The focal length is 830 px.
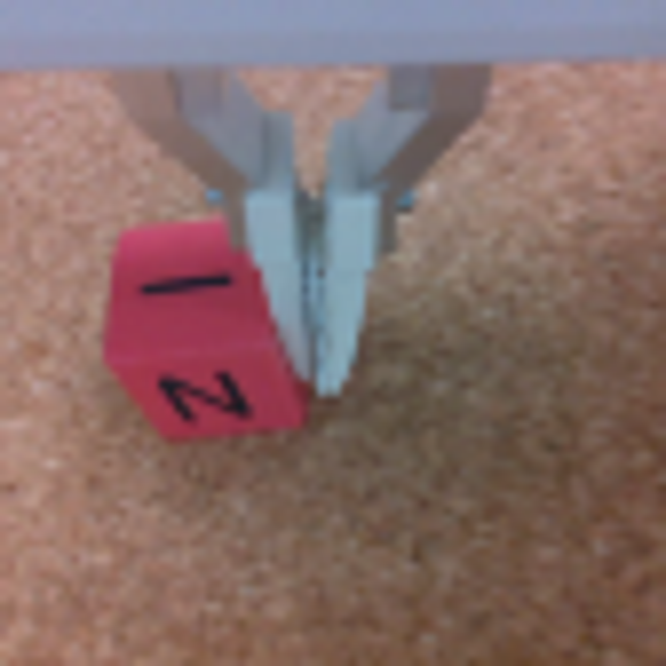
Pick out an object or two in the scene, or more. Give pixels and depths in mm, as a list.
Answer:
- pink block [194,344]: 230 mm

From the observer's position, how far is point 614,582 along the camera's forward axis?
6.60 inches

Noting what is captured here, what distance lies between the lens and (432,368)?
0.197 m

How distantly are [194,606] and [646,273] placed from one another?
12.9 cm

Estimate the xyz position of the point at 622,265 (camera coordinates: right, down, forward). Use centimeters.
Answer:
(6.9, -1.7, 20.5)

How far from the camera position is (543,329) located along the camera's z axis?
0.651ft

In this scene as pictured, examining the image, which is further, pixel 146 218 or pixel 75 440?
pixel 146 218

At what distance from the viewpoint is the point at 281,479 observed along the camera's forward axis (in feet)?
0.610

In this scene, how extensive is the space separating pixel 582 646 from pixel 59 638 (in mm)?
105

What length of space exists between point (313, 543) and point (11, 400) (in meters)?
0.084

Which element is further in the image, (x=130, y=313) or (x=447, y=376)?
(x=130, y=313)

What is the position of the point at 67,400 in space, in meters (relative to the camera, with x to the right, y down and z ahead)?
(-0.066, 0.016, 0.203)

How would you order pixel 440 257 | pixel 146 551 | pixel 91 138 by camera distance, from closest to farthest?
pixel 146 551 → pixel 440 257 → pixel 91 138

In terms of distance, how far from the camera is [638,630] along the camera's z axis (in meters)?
0.163

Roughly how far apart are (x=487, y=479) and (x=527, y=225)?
7.0 cm

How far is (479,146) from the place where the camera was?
232mm

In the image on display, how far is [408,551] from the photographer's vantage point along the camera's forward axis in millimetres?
175

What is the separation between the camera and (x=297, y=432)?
0.192m
